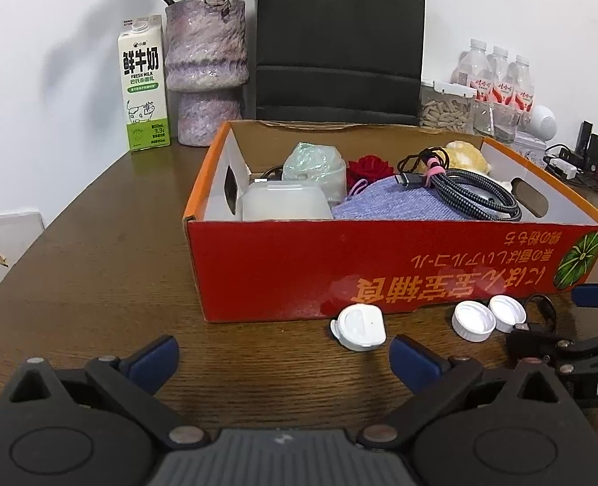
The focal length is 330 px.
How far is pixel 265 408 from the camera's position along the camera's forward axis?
0.483 ft

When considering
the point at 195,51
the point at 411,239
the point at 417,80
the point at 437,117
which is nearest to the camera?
the point at 411,239

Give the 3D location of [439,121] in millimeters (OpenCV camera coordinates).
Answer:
(240, -207, 501)

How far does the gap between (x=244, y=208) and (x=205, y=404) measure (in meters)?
0.14

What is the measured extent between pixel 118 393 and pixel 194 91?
473 millimetres

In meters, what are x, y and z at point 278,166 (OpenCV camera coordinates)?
(-0.022, -0.086, 0.365)

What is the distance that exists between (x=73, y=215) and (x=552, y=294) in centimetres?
48.6

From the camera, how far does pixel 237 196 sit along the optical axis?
278 millimetres

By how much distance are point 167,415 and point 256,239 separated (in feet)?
0.34

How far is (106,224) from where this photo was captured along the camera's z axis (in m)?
0.29

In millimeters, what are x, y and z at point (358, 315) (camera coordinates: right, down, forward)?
(34, 41, 183)

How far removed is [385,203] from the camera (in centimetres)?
25.5

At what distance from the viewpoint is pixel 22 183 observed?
60.8 centimetres

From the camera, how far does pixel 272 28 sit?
413 mm

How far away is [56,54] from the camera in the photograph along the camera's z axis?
466mm

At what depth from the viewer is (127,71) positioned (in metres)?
0.43

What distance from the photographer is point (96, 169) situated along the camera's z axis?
618 mm

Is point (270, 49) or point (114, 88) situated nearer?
point (270, 49)

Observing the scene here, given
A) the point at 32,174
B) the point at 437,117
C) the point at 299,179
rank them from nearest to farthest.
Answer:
the point at 299,179
the point at 437,117
the point at 32,174

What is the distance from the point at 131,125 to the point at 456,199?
49.6cm

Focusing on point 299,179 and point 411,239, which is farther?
point 299,179

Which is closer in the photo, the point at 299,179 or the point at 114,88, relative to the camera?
the point at 299,179

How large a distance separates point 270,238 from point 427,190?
0.16 meters
